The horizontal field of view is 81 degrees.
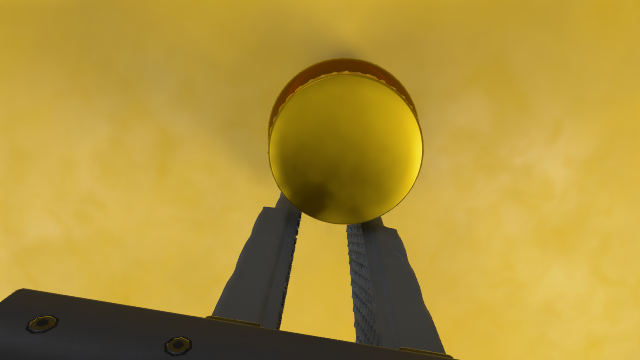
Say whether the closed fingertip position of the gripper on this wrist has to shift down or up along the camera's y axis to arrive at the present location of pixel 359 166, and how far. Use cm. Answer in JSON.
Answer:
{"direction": "up", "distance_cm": 1.9}

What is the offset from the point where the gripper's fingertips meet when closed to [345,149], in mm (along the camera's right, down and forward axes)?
(6, -25, -69)

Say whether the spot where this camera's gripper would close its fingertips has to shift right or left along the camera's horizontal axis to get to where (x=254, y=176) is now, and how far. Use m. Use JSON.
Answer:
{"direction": "left", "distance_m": 0.045}

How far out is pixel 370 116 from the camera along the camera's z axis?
135 millimetres

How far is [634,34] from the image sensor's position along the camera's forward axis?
20.6 centimetres

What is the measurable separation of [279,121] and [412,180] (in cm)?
5.4

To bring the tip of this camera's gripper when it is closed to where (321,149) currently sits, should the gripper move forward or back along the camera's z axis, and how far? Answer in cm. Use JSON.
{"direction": "back", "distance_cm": 6.9}

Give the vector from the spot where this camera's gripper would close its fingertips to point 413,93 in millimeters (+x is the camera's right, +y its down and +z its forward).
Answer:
(51, -64, 11)

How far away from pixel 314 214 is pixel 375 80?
2.16 inches

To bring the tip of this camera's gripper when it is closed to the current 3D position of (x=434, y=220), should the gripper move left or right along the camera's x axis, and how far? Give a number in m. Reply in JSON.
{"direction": "right", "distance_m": 0.070}

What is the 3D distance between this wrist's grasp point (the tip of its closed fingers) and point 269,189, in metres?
0.049

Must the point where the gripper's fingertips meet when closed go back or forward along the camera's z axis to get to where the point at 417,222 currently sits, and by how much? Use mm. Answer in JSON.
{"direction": "forward", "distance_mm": 36}

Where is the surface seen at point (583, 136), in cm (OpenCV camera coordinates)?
(15.6, -2.6, 22.4)

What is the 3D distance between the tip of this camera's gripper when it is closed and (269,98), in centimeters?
7.2

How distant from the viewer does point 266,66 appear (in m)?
0.217

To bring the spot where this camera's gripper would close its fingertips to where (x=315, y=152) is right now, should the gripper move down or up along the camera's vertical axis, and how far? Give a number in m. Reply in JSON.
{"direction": "up", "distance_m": 0.024}

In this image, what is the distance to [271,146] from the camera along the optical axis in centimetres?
13.9

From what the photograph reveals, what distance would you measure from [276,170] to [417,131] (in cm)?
5.4

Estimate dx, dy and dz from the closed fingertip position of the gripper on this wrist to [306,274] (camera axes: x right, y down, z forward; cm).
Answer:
(-1.3, 5.1, 5.0)

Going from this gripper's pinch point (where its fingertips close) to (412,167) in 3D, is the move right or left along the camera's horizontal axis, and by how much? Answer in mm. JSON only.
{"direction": "right", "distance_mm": 31}
